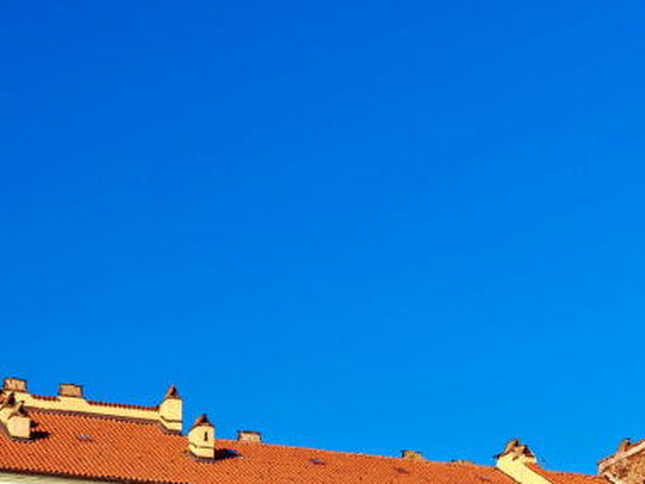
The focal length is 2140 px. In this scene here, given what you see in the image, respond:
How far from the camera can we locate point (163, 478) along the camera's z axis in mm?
53599

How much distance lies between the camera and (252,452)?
2277 inches

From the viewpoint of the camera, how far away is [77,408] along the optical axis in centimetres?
5860

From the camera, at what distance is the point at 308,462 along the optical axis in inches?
2285
